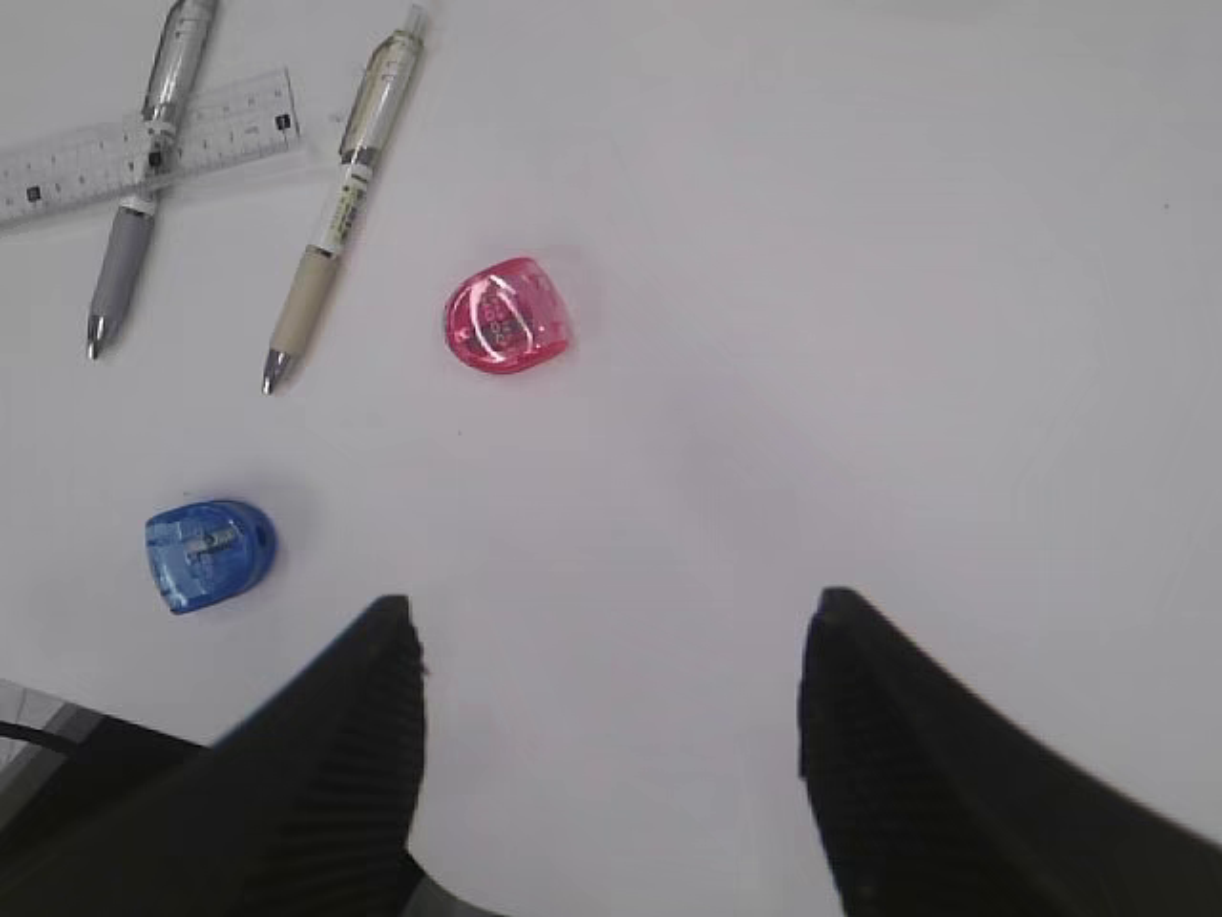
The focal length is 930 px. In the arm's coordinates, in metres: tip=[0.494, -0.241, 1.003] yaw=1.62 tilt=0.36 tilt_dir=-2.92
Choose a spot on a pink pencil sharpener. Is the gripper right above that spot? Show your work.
Pink pencil sharpener: pixel (506, 316)
Going straight down, the gripper lands at: (634, 451)
Offset right in the picture ≈ -0.044 m
Offset up in the picture ≈ 0.048 m
Picture right, in the arm's axes = (cos(yaw), sin(yaw)) = (cos(1.62), sin(1.62)) = (-0.049, 0.999)
Picture up, in the arm's axes = (-sin(yaw), cos(yaw)) = (-0.999, -0.049)
Move = offset right × picture right + offset up × picture up = -0.044 × (-0.049, 0.999) + 0.048 × (-0.999, -0.049) = (-0.046, -0.046) m
Target = tip + move = (0.494, -0.241) + (-0.046, -0.046) = (0.448, -0.287) m
Distance to move = √((-0.046)² + (-0.046)²) = 0.065 m
Lined up (within 0.02 m)? 0.065 ≥ 0.02, so no
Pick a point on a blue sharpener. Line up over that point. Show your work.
Blue sharpener: pixel (210, 549)
Going straight down, the gripper lands at: (634, 451)
Offset right in the picture ≈ -0.147 m
Offset up in the picture ≈ -0.032 m
Picture right, in the arm's axes = (cos(yaw), sin(yaw)) = (cos(1.62), sin(1.62)) = (-0.049, 0.999)
Picture up, in the arm's axes = (-sin(yaw), cos(yaw)) = (-0.999, -0.049)
Move = offset right × picture right + offset up × picture up = -0.147 × (-0.049, 0.999) + (-0.032) × (-0.999, -0.049) = (0.039, -0.145) m
Target = tip + move = (0.494, -0.241) + (0.039, -0.145) = (0.533, -0.386) m
Distance to move = √(0.039² + (-0.145)²) = 0.150 m
Lined up before moving (within 0.02 m)? 0.150 ≥ 0.02, so no
